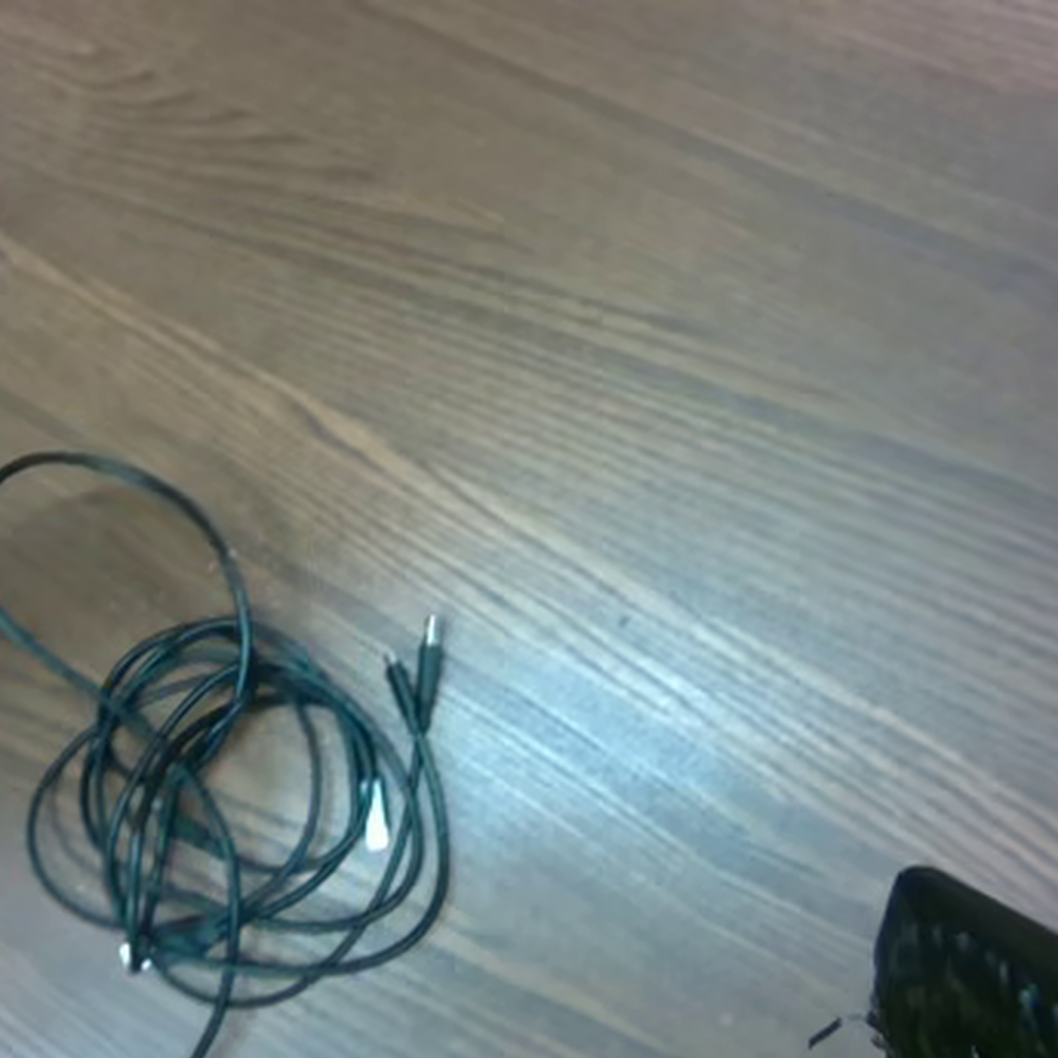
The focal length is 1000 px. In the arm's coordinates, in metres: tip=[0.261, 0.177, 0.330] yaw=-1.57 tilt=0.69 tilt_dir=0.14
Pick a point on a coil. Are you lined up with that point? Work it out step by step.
Coil: pixel (229, 807)
Going straight down, the gripper lands at: (491, 831)
Gap right in the image ≈ -0.115 m
Gap up in the image ≈ 0.008 m
Image right, in the arm's axes = (cos(yaw), sin(yaw)) = (cos(-1.57), sin(-1.57)) = (0.001, -1.000)
Image up, in the arm's axes = (-sin(yaw), cos(yaw)) = (1.000, 0.001)
Move = gap right · image right + gap up · image up = -0.115 · (0.001, -1.000) + 0.008 · (1.000, 0.001) = (0.008, 0.115) m
New position = tip + move = (0.261, 0.177) + (0.008, 0.115) = (0.269, 0.292) m
Distance to move = √(0.008² + 0.115²) = 0.115 m
Lined up (within 0.02 m)? 0.115 ≥ 0.02, so no
